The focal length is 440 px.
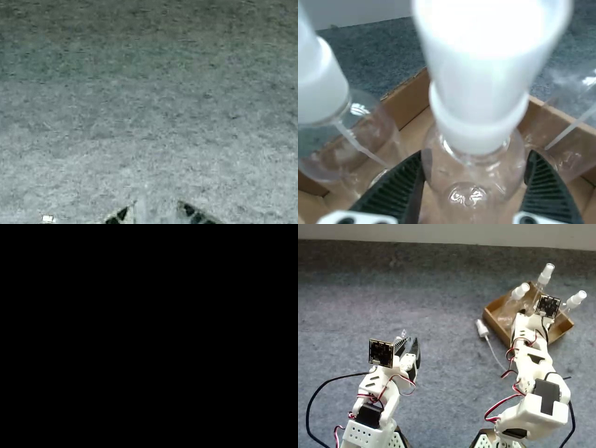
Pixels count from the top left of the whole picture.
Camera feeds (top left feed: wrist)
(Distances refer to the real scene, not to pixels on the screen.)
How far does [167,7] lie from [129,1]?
0.039m

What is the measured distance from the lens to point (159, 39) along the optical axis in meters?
0.415

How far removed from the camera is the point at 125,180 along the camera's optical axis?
10.77 inches

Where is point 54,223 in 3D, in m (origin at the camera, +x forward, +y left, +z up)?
(0.242, 0.052, -0.062)

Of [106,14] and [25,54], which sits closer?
[25,54]

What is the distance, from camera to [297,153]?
31.3 cm

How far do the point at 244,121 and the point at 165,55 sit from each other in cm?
10.1

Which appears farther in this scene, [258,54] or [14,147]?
[258,54]

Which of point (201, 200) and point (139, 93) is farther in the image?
point (139, 93)

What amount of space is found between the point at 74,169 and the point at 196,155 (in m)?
0.082

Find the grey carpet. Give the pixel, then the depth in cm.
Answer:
[143,63], 38.1 cm

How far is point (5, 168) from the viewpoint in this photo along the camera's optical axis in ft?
0.886

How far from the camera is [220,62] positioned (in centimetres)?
39.8

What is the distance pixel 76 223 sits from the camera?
244 mm

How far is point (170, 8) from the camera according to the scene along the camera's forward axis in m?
0.464

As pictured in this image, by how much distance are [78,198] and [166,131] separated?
0.087 metres

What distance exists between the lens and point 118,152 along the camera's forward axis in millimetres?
292

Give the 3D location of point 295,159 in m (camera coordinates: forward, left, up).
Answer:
(0.309, -0.104, -0.033)
